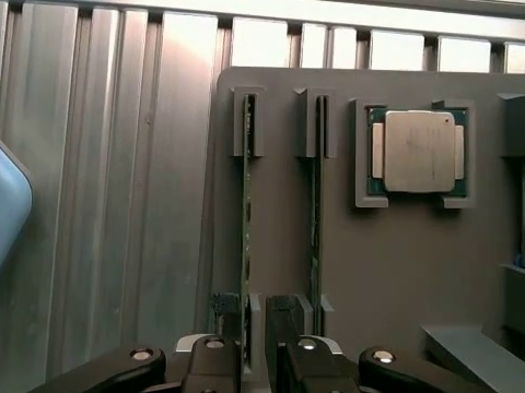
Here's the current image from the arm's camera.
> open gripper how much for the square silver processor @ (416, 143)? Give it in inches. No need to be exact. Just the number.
2
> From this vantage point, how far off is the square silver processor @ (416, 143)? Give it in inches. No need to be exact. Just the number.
9
